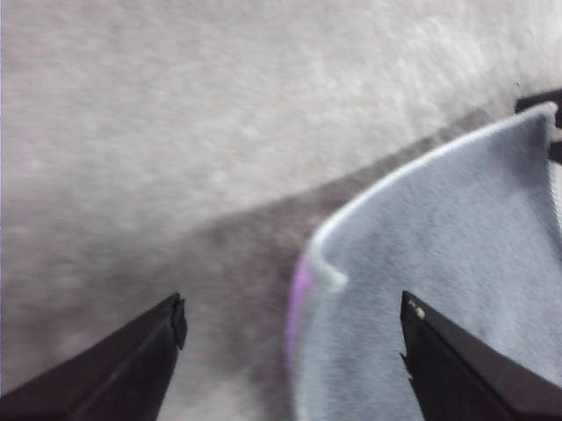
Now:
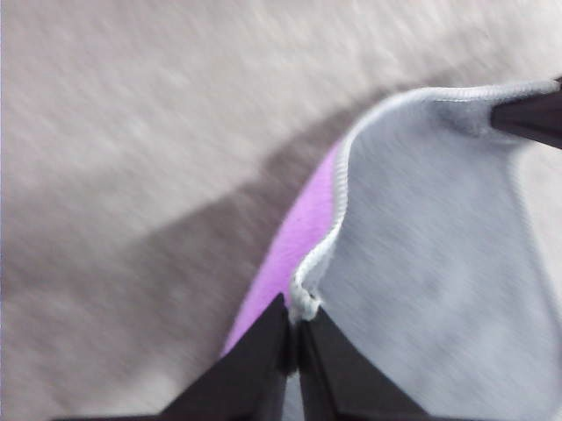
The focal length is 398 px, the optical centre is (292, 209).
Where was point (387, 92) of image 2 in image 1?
[433, 143]
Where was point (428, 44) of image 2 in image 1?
[467, 96]
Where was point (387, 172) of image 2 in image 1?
[434, 216]
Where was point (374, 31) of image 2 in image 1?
[419, 85]
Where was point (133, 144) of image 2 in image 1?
[216, 193]
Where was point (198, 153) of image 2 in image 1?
[269, 200]
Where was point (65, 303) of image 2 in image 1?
hidden
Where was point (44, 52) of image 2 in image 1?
[145, 113]
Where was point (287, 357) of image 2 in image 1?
on the gripper
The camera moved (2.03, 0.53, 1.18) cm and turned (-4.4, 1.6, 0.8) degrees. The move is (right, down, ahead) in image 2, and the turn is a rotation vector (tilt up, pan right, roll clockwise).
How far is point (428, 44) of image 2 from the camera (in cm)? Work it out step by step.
Match in image 1: (467, 96)
Lens distortion: small
Corrected for the turn = (467, 96) rotated by (4.4, -1.6, -0.8) degrees = (456, 61)
Shift in x = 456 - 428 = 28 px
Pixels from centre = 456 - 292 = 164 px
Depth = (focal length * move right - pixels from centre * move ahead) / shift = (398 * 2.03 - 164 * 1.18) / 28 = (807.94 - 193.52) / 28 = 614.42 / 28 = 21.9 cm
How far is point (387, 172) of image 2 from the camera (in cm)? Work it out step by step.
Match in image 1: (434, 216)
Lens distortion: small
Corrected for the turn = (434, 216) rotated by (4.4, -1.6, -0.8) degrees = (422, 184)
Shift in x = 422 - 387 = 35 px
Pixels from centre = 422 - 292 = 130 px
Depth = (focal length * move right - pixels from centre * move ahead) / shift = (398 * 2.03 - 130 * 1.18) / 35 = (807.94 - 153.4) / 35 = 654.54 / 35 = 18.7 cm
